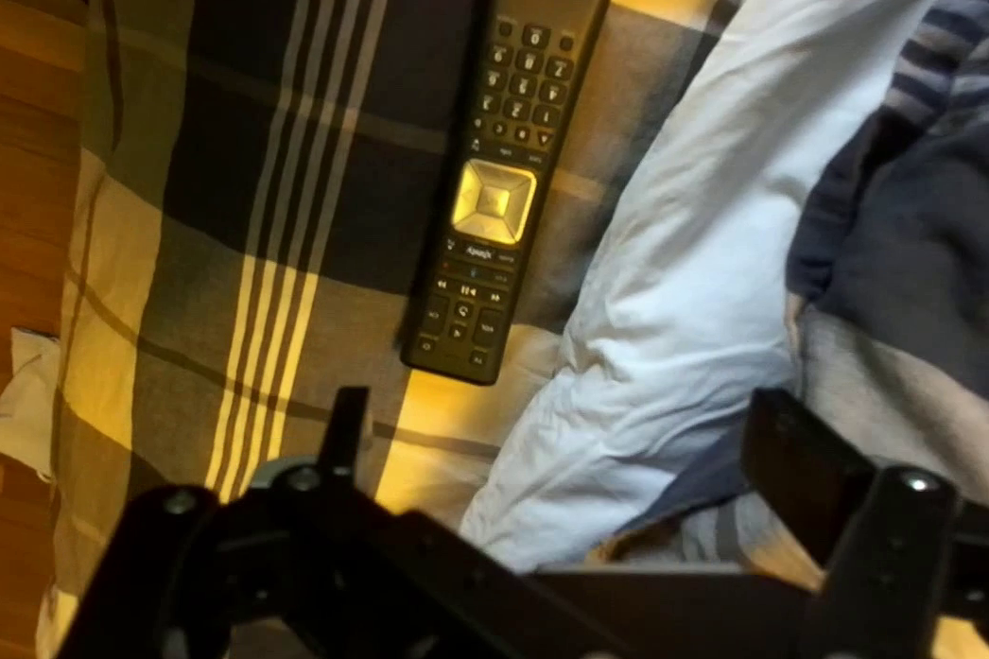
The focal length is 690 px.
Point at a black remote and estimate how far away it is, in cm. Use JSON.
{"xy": [542, 31], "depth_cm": 28.8}
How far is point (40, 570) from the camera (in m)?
1.360
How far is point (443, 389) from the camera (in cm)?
36.6
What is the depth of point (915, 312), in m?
0.175
